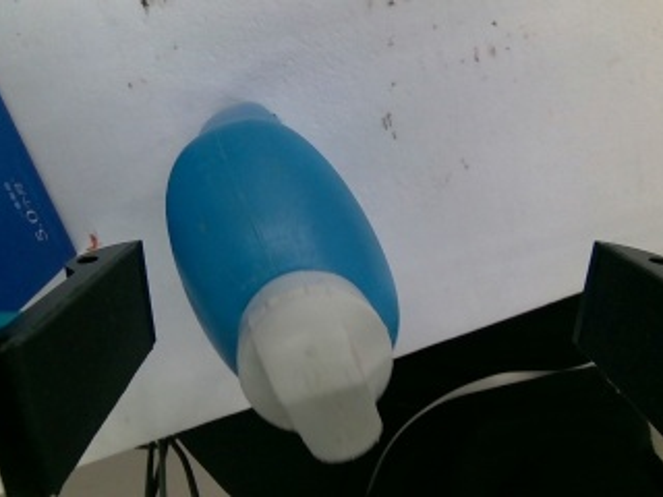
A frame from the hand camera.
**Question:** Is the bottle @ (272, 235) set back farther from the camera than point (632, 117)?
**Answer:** Nope.

